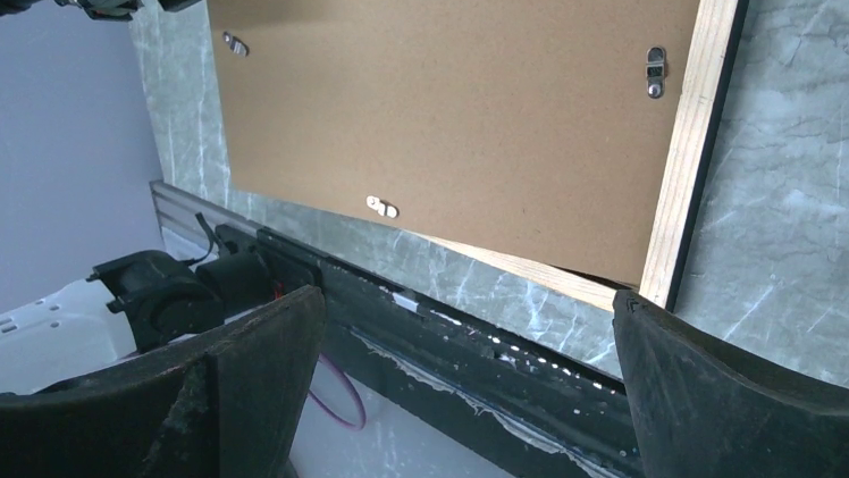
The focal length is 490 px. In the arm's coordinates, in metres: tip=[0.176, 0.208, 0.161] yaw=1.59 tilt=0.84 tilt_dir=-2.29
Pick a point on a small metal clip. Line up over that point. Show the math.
Small metal clip: pixel (655, 55)
Where the gripper would land: (648, 199)
Error right in the picture ≈ -0.003 m
Error up in the picture ≈ 0.069 m
Picture right, in the arm's axes = (cos(yaw), sin(yaw)) = (cos(1.59), sin(1.59)) = (-0.019, 1.000)
Picture up, in the arm's axes = (-sin(yaw), cos(yaw)) = (-1.000, -0.019)
Move = error right × picture right + error up × picture up = -0.003 × (-0.019, 1.000) + 0.069 × (-1.000, -0.019) = (-0.069, -0.004) m
Goal = tip + move = (0.176, 0.208) + (-0.069, -0.004) = (0.107, 0.204) m
Distance to move = √((-0.069)² + (-0.004)²) = 0.069 m
Lined up to begin with (within 0.02 m)? 0.069 ≥ 0.02, so no
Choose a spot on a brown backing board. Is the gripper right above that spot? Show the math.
Brown backing board: pixel (435, 90)
Where the gripper would land: (648, 199)
Error right in the picture ≈ -0.117 m
Error up in the picture ≈ 0.051 m
Picture right, in the arm's axes = (cos(yaw), sin(yaw)) = (cos(1.59), sin(1.59)) = (-0.019, 1.000)
Picture up, in the arm's axes = (-sin(yaw), cos(yaw)) = (-1.000, -0.019)
Move = error right × picture right + error up × picture up = -0.117 × (-0.019, 1.000) + 0.051 × (-1.000, -0.019) = (-0.049, -0.118) m
Goal = tip + move = (0.176, 0.208) + (-0.049, -0.118) = (0.127, 0.090) m
Distance to move = √((-0.049)² + (-0.118)²) = 0.128 m
Lined up (within 0.02 m)? 0.128 ≥ 0.02, so no
